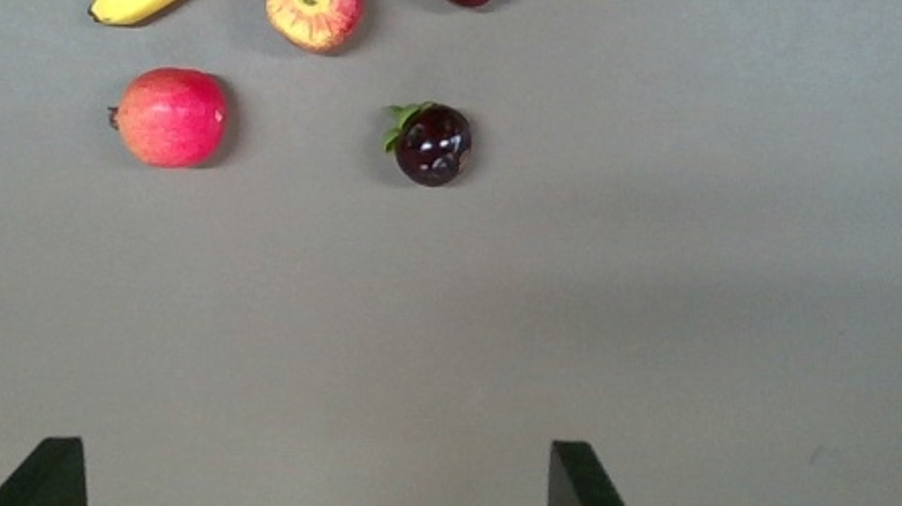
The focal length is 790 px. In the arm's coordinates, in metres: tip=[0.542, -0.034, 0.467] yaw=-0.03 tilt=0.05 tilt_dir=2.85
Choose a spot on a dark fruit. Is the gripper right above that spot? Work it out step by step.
Dark fruit: at (429, 139)
Going straight down, the gripper lands at: (383, 216)
Offset right in the image ≈ 0.036 m
Offset up in the image ≈ 0.062 m
Image right, in the arm's axes = (cos(yaw), sin(yaw)) = (cos(-0.03), sin(-0.03)) = (1.000, -0.030)
Image up, in the arm's axes = (-sin(yaw), cos(yaw)) = (0.030, 1.000)
Move = offset right × image right + offset up × image up = 0.036 × (1.000, -0.030) + 0.062 × (0.030, 1.000) = (0.038, 0.061) m
Goal = tip + move = (0.542, -0.034) + (0.038, 0.061) = (0.580, 0.027) m
Length of the move = √(0.038² + 0.061²) = 0.072 m
Lined up (within 0.02 m)? 0.072 ≥ 0.02, so no
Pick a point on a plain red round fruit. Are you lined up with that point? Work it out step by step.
Plain red round fruit: at (171, 112)
Going straight down, the gripper lands at: (383, 216)
Offset right in the image ≈ -0.150 m
Offset up in the image ≈ 0.085 m
Image right, in the arm's axes = (cos(yaw), sin(yaw)) = (cos(-0.03), sin(-0.03)) = (1.000, -0.030)
Image up, in the arm's axes = (-sin(yaw), cos(yaw)) = (0.030, 1.000)
Move = offset right × image right + offset up × image up = -0.150 × (1.000, -0.030) + 0.085 × (0.030, 1.000) = (-0.147, 0.090) m
Goal = tip + move = (0.542, -0.034) + (-0.147, 0.090) = (0.395, 0.056) m
Length of the move = √((-0.147)² + 0.090²) = 0.172 m
Lined up (within 0.02 m)? 0.172 ≥ 0.02, so no
